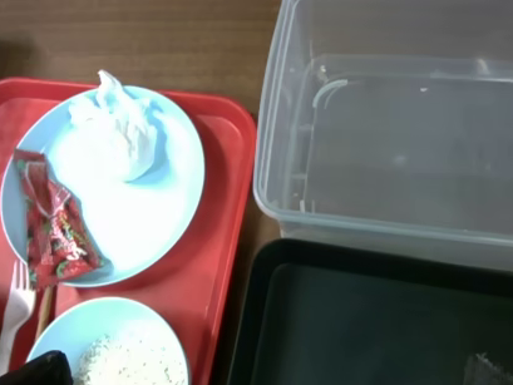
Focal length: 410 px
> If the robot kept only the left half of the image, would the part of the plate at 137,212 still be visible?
Yes.
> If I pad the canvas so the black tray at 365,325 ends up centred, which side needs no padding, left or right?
Left.
